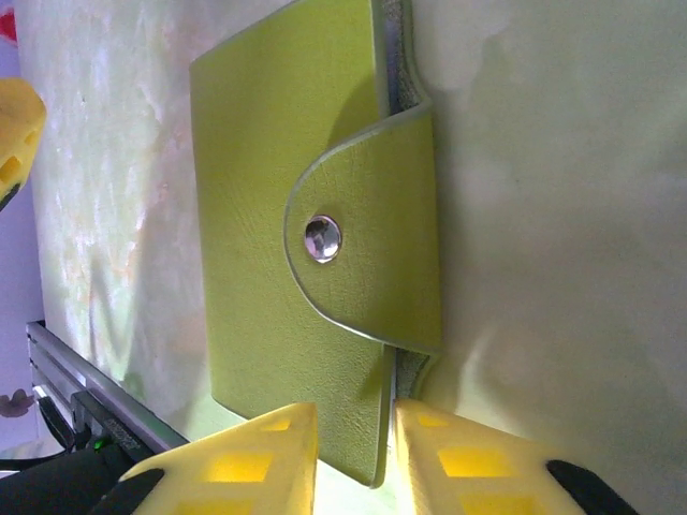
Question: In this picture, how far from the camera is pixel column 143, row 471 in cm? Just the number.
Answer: 6.4

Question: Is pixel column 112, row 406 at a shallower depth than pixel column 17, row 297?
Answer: yes

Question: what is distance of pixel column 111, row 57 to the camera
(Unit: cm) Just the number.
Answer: 22.0

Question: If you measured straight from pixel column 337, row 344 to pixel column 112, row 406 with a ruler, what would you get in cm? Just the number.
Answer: 23.0

